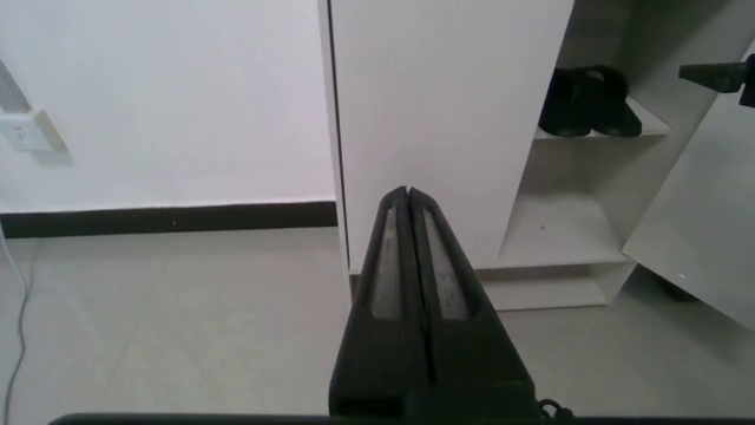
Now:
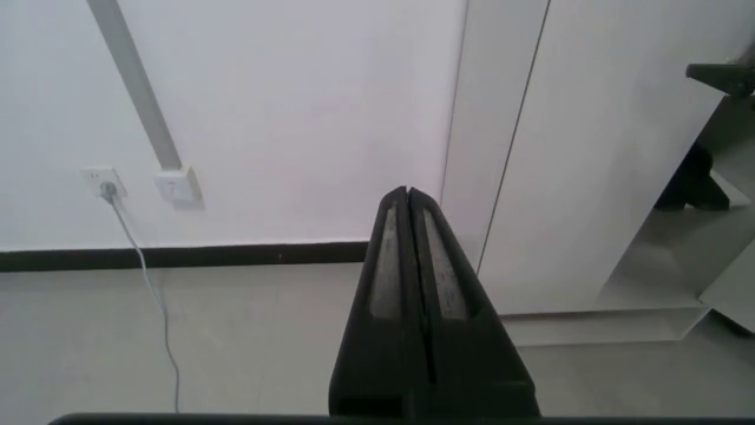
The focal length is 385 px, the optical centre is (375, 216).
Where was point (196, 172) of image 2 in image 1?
[51, 117]
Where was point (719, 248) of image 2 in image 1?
[639, 187]
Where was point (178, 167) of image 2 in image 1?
[25, 108]
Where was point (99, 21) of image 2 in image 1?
out of view
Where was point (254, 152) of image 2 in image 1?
[111, 92]
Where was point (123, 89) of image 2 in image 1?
out of view
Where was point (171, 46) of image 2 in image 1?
out of view
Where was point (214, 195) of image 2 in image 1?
[78, 146]
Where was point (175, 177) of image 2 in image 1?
[20, 121]
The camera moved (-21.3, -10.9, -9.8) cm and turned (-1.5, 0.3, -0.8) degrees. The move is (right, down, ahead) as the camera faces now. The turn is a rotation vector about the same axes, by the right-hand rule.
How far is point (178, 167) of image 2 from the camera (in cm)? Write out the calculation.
In image 1: (25, 108)
Lens distortion: small
With the camera's turn undone = (25, 108) rotated by (1.5, -0.3, 0.8) degrees = (20, 92)
Disparity in x = 20 - 178 = -158 px
Pixels from centre = 20 - 375 = -355 px
Depth = (focal length · move right - pixels from centre · move ahead) / disparity = (385 · (-21.3) - (-355) · (-9.8)) / (-158) = (-8200.5 - 3479) / (-158) = -11679.5 / (-158) = 73.9 cm
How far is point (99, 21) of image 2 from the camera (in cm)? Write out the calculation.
In image 1: out of view, so can't triangulate
Estimated depth ≈ 55.6 cm
